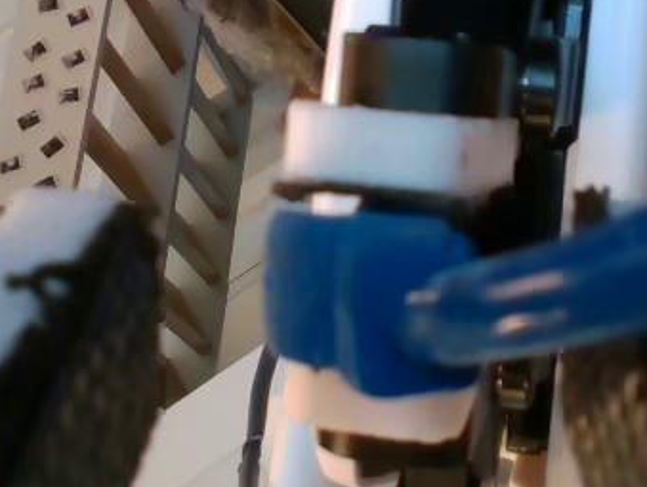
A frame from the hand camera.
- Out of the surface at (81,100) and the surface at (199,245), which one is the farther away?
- the surface at (199,245)
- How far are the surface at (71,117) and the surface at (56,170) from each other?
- ~0.20 m
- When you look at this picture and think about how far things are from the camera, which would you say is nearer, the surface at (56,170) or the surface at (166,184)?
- the surface at (56,170)
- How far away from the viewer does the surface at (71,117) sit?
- ~4.27 m
